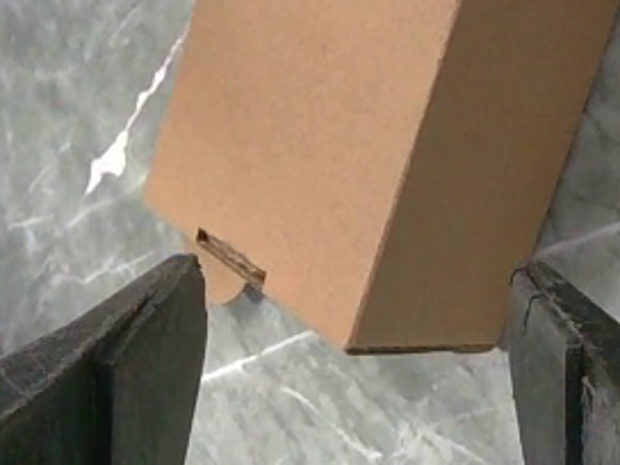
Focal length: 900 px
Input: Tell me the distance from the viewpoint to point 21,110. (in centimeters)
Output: 44.9 centimeters, roughly.
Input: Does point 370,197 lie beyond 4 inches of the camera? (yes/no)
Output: Yes
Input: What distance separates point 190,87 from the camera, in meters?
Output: I'd estimate 0.235 meters.
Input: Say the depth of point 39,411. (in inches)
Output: Around 3.5 inches.
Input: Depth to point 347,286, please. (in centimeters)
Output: Roughly 18.4 centimeters.
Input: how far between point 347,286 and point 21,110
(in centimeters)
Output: Roughly 31.2 centimeters.
